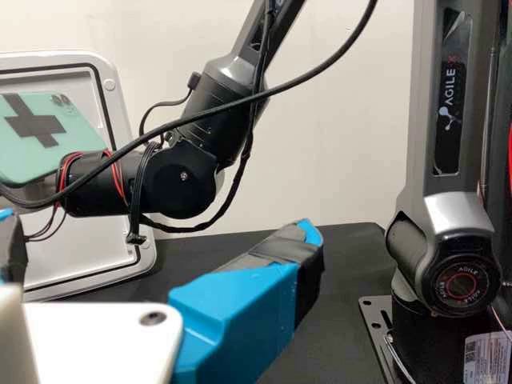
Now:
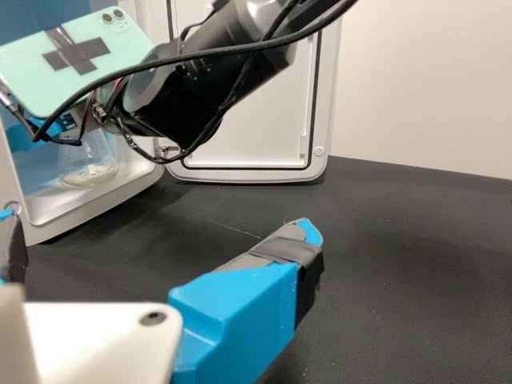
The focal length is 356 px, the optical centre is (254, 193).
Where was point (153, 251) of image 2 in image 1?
out of view
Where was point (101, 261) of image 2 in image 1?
out of view
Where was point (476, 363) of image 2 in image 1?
out of view
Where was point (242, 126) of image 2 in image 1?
[59, 238]
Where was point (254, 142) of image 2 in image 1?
[76, 250]
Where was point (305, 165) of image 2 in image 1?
[135, 259]
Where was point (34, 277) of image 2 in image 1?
out of view
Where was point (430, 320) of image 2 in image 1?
out of view
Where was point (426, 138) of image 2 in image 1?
[246, 206]
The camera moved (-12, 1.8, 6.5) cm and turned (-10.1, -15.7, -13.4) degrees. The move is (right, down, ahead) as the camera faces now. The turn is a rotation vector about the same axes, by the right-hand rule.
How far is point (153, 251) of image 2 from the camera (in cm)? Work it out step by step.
Same point in image 1: out of view, so can't triangulate
Depth ≈ 42.0 cm
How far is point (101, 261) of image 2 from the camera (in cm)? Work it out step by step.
Same point in image 1: out of view, so can't triangulate
Depth ≈ 40.3 cm
